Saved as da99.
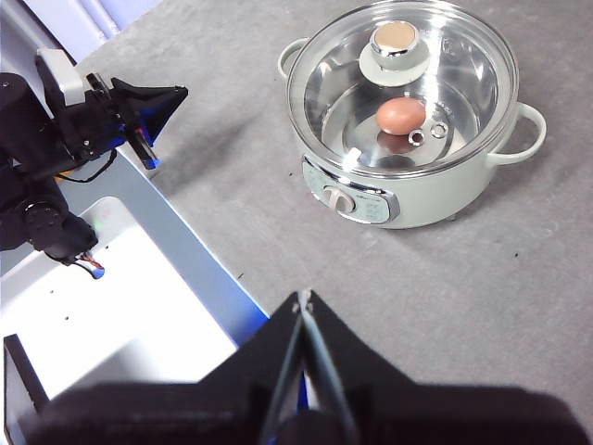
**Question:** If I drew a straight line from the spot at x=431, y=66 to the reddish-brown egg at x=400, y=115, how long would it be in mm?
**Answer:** about 79 mm

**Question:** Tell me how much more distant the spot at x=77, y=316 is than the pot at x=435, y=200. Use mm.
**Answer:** about 103 mm

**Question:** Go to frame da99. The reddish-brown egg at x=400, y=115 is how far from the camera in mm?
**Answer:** about 479 mm

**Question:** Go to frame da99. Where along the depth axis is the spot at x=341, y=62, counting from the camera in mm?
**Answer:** about 517 mm

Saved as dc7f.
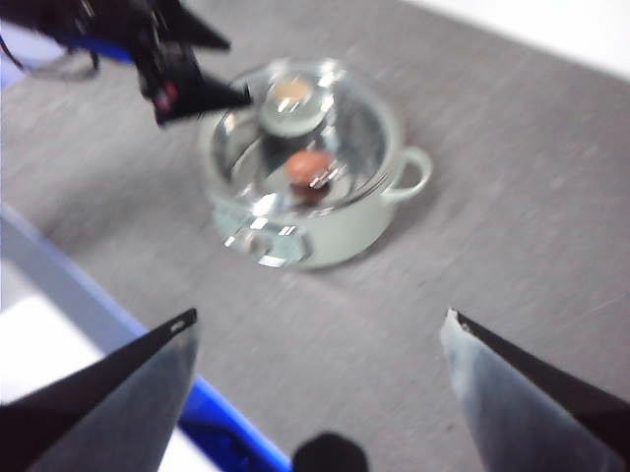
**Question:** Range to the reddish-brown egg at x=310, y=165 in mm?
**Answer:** about 540 mm

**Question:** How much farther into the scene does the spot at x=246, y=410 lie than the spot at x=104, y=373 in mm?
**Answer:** about 386 mm

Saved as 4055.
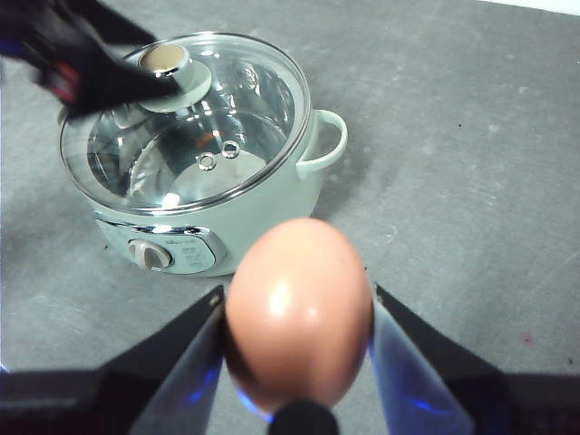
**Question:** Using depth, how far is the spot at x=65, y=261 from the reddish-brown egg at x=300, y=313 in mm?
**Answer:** about 457 mm

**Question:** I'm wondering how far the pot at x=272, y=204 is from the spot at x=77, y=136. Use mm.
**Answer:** about 210 mm

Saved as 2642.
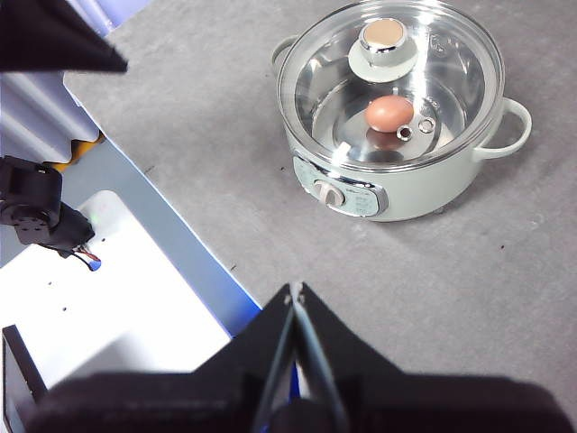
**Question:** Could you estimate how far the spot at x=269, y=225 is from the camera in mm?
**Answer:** about 543 mm

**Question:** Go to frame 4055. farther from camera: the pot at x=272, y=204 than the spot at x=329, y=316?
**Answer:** yes

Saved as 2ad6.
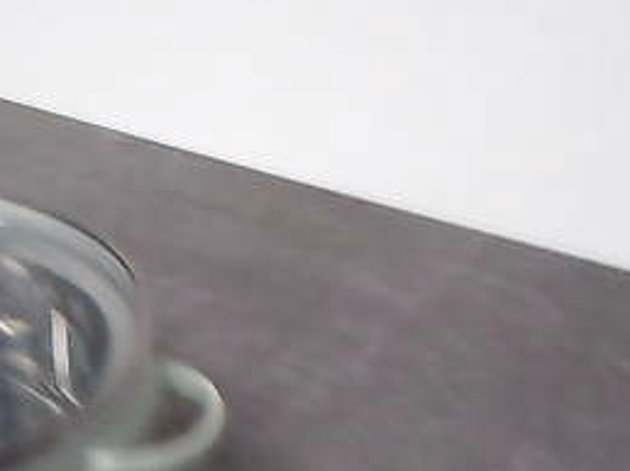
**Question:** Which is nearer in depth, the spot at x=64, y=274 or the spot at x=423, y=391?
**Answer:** the spot at x=64, y=274

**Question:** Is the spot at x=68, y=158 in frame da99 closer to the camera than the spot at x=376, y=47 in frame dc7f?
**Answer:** yes

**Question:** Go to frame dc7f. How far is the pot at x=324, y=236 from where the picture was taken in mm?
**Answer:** about 476 mm

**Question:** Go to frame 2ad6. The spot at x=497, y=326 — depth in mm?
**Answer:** about 735 mm

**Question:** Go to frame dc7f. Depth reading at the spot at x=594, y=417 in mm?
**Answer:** about 73 mm

